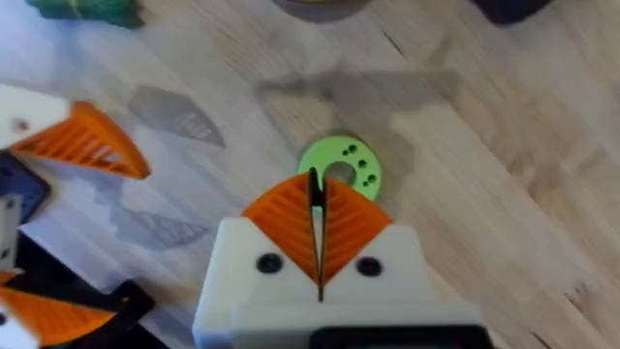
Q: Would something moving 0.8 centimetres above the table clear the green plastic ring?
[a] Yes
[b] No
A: [b] No
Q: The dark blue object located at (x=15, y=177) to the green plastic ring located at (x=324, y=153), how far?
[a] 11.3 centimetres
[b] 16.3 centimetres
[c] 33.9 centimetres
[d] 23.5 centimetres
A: [c] 33.9 centimetres
